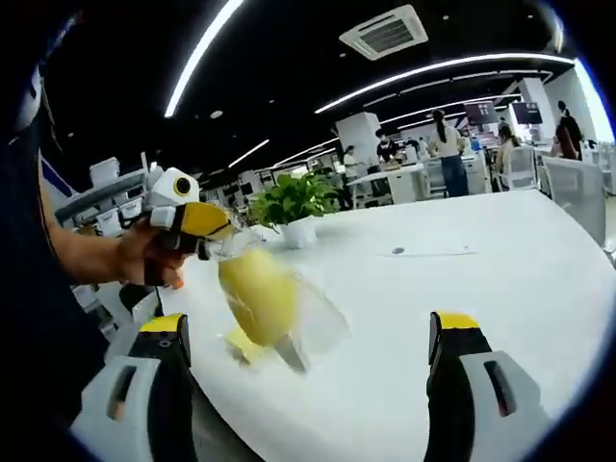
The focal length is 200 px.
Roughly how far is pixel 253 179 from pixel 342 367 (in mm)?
5816

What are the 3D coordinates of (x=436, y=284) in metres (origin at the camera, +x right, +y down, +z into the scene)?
(0.274, 0.125, 0.363)

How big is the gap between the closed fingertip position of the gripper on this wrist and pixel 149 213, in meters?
0.21

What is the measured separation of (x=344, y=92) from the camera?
359.4 cm

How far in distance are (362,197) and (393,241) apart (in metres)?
3.98

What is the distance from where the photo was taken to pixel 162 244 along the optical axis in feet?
0.67

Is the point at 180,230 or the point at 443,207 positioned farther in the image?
the point at 443,207

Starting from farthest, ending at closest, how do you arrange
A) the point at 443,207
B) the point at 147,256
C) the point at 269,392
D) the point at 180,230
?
the point at 443,207
the point at 269,392
the point at 147,256
the point at 180,230

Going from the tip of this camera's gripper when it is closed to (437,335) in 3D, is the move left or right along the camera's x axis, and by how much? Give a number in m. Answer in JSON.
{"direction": "right", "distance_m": 0.052}

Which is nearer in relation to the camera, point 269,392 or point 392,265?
point 269,392

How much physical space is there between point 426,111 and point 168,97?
656.8 centimetres

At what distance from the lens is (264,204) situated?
0.84 m

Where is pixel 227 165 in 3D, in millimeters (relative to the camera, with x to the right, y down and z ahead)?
(-2377, -1794, 5374)

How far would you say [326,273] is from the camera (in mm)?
593

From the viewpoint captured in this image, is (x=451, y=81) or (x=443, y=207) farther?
(x=451, y=81)

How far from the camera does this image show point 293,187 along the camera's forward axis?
81.0 cm

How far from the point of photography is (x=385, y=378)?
0.21 metres

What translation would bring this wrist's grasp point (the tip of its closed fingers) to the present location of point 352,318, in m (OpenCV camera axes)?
(0.076, 0.128, 0.244)

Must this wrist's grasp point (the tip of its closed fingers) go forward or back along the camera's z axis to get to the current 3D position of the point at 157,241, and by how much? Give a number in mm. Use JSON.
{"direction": "forward", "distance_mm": 72}

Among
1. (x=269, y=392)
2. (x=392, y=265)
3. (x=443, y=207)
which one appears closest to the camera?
(x=269, y=392)

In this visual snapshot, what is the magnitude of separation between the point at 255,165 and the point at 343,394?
592.7 centimetres

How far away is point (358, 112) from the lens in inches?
194.90

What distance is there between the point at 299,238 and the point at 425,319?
0.64 m

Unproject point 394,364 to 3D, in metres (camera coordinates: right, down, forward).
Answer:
(0.126, 0.204, 0.231)

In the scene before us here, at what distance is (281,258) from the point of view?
83.9 cm

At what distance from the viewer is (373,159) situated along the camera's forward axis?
5.13 m

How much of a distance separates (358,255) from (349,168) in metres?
5.26
